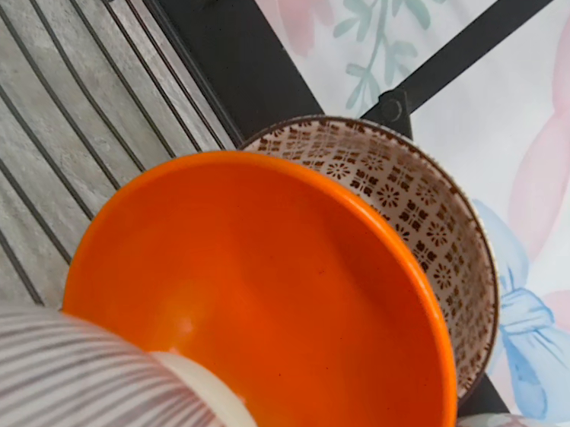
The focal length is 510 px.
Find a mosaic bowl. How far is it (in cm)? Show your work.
Pixel: (437, 197)
Edge pixels: (307, 116), (496, 335)
Apparent span = √((496 - 307)² + (335 - 116)²) = 289 px
Real span ≈ 8.9 cm
Distance = focal length · real span / apparent span = 510 · 8.9 / 289 = 15.7 cm
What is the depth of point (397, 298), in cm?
12.2
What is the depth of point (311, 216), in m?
0.125
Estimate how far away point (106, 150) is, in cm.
22.2
